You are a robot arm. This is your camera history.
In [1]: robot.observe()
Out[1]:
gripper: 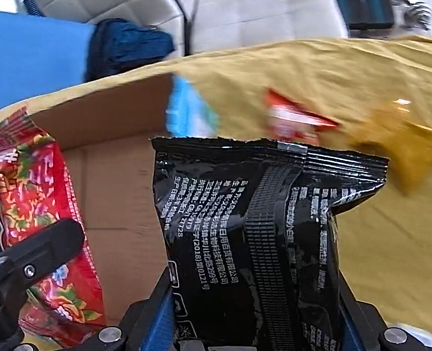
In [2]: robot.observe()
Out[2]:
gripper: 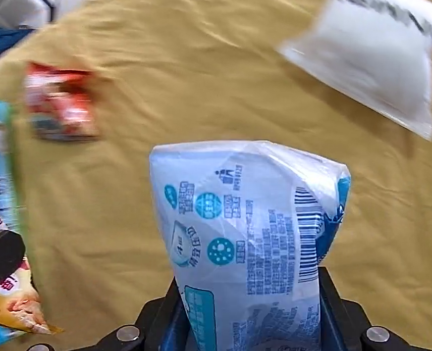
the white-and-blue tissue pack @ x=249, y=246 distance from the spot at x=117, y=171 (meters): 0.213
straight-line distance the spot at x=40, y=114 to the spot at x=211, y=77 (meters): 0.158
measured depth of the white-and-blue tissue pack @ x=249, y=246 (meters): 0.081
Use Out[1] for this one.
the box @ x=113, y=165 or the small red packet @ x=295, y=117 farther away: box
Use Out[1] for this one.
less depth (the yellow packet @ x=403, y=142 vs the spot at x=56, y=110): yellow packet @ x=403, y=142
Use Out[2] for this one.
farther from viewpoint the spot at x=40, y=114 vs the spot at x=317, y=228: spot at x=40, y=114
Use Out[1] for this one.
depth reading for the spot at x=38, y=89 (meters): 0.722
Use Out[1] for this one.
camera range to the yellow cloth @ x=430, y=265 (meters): 0.249
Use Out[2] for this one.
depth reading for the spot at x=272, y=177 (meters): 0.084
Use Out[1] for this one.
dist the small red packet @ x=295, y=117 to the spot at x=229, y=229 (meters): 0.224
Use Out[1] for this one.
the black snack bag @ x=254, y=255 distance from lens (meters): 0.090
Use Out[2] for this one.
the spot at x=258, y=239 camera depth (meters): 0.081
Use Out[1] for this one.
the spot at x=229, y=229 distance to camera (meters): 0.091
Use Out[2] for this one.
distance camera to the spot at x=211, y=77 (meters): 0.254
